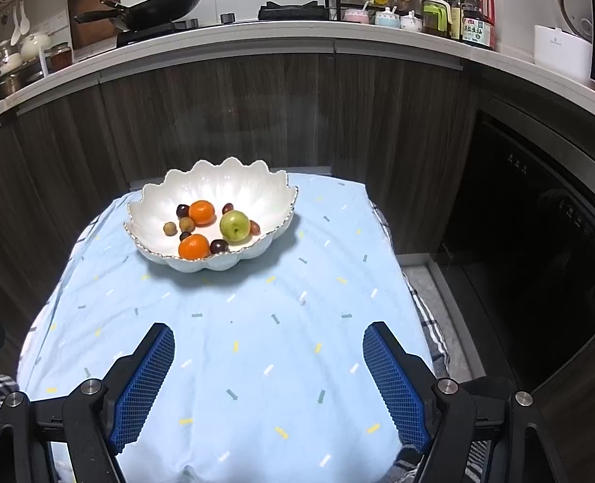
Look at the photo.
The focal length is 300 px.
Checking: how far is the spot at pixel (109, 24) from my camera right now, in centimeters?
Close to 79 centimeters.
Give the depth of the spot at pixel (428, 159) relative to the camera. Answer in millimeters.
Its depth is about 778 millimeters.
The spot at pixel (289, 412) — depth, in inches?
Around 10 inches.
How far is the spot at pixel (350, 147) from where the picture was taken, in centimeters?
It's 75 centimeters away.
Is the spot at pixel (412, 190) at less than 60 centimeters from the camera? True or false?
False
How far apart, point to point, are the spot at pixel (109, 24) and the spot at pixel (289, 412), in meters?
I get 1.41 meters.
